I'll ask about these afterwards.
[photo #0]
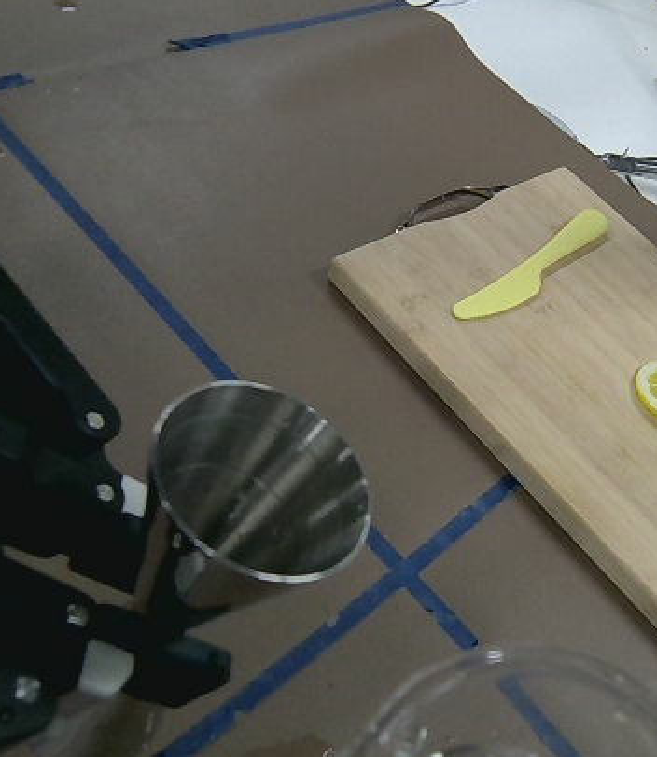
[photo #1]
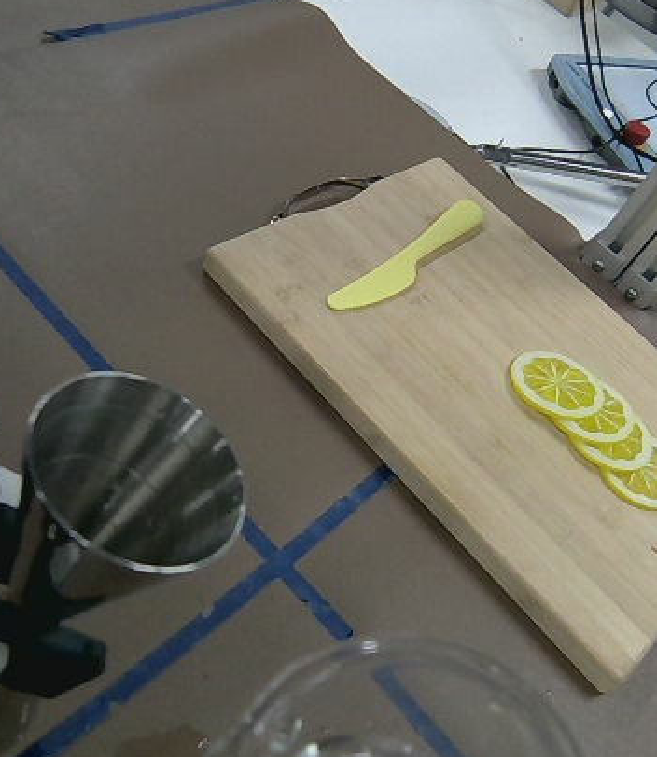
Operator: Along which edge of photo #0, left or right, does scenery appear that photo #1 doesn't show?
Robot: left
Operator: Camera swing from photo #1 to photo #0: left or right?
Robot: left
